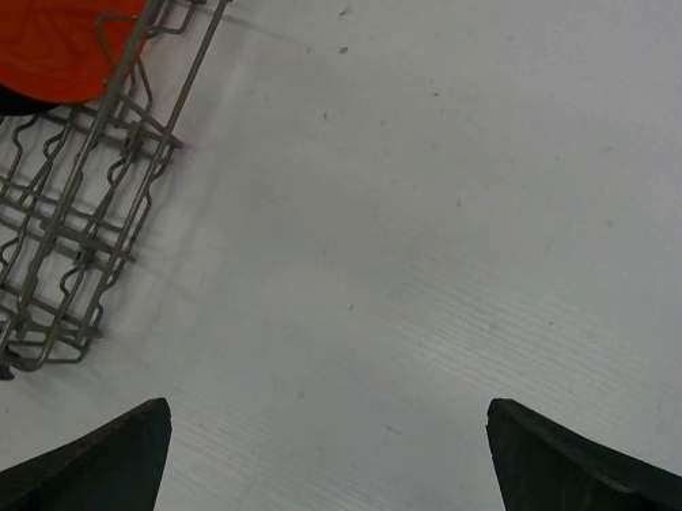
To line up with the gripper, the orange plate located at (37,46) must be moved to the right in this image.
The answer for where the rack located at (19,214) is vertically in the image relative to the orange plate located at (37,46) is down.
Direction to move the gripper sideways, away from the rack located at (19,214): right.
